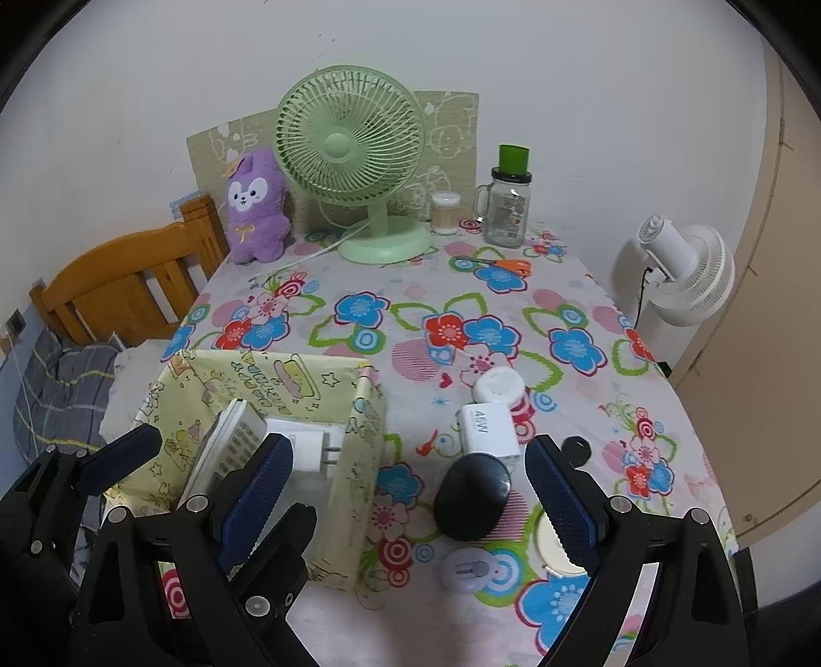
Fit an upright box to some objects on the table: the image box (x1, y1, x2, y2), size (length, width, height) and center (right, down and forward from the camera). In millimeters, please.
- black oval object: [433, 453, 511, 541], [65, 53, 35], [49, 131, 221] mm

